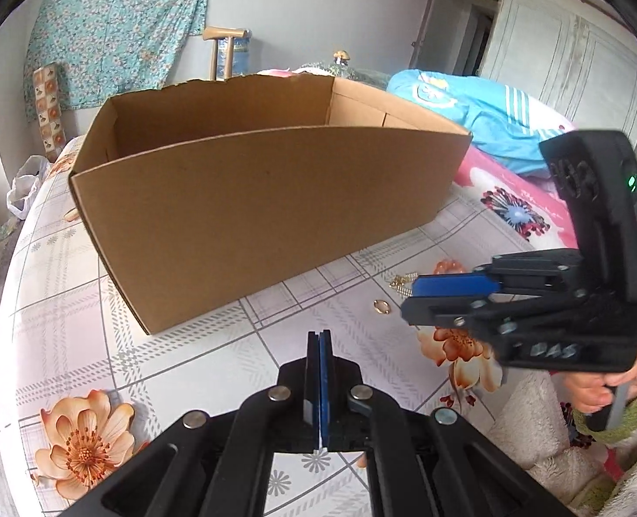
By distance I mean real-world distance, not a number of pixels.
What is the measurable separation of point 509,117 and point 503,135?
0.139 m

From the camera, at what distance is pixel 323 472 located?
0.346 ft

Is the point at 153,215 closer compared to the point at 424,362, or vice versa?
the point at 153,215

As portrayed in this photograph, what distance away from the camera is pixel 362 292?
197 millimetres

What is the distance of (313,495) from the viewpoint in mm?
95

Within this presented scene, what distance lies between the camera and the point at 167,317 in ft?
0.459

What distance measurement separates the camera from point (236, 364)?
0.141 meters

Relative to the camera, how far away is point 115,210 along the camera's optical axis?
8.1 cm

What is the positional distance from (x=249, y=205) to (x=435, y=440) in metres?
0.120

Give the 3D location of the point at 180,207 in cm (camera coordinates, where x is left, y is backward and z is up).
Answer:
(5.7, -10.0, 2.2)

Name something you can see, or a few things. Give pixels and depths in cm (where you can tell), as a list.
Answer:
- gold ring [382,306]
- pink blanket [510,200]: 33.0 cm
- blue garment [465,109]: 53.1 cm
- pink bead bracelet [448,267]
- white plastic bag [25,188]
- big open cardboard box [262,209]: 13.0 cm

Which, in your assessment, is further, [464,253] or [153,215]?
[464,253]

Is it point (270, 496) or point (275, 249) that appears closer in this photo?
point (270, 496)

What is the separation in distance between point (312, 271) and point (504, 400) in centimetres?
18.3

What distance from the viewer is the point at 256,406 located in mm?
68

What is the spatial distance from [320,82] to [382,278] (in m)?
0.278

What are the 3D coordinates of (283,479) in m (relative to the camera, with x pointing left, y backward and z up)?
(0.017, -0.100, -0.110)

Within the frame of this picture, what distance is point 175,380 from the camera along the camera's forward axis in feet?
0.413
